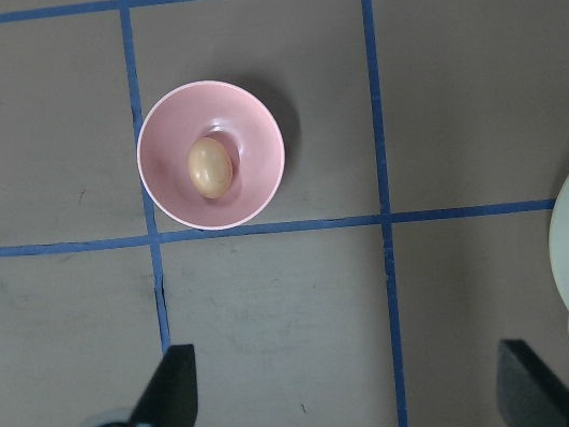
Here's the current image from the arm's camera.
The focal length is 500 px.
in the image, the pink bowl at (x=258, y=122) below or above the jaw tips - above
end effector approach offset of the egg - 31.6 cm
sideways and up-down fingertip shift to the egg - 10.1 cm left, 3.3 cm up
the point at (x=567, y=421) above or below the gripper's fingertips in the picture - below
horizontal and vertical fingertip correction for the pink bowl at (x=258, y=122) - 5.6 cm left, 7.5 cm up
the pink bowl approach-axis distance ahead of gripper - 32.1 cm
